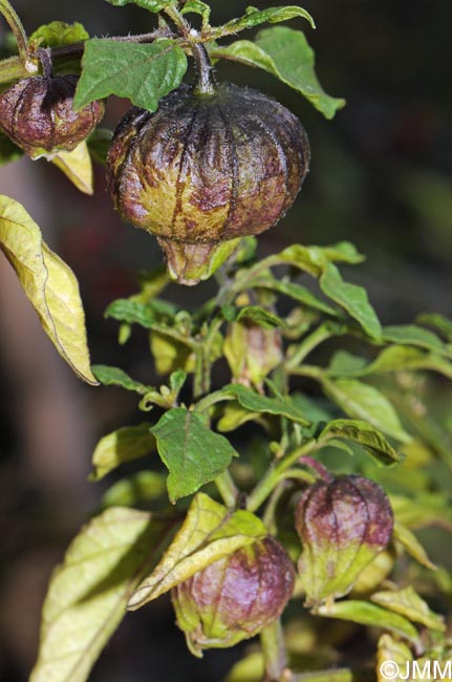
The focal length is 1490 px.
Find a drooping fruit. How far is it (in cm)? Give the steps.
Position in the image: (206, 172)
Endpoints: (122, 216), (298, 122)
Span in pixels = √((298 − 122)² + (216 − 122)²) = 200 px
True span ≈ 3.3 cm
Distance = focal length × true span / span in pixels = 1490 × 3.3 / 200 = 24.6 cm
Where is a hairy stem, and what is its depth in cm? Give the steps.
Position in the image: (278, 474)
Endpoints: (246, 508), (313, 439)
Span in pixels = √((313 − 246)² + (508 − 439)²) = 96 px
True span ≈ 1.7 cm
Distance = focal length × true span / span in pixels = 1490 × 1.7 / 96 = 26.4 cm
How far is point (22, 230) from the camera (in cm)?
23.8
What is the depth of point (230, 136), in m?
0.241
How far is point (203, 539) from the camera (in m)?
0.256
